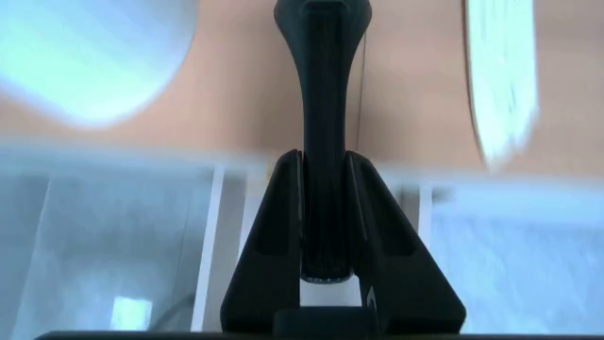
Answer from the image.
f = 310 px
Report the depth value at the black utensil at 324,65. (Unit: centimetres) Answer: 13.6 cm.
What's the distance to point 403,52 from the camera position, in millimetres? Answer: 251 mm.
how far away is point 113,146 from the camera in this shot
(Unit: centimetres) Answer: 26.0 cm.
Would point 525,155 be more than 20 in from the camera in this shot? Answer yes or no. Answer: No.
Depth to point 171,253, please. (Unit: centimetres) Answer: 103.3 cm.
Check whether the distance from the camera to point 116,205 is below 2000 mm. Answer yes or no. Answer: Yes.
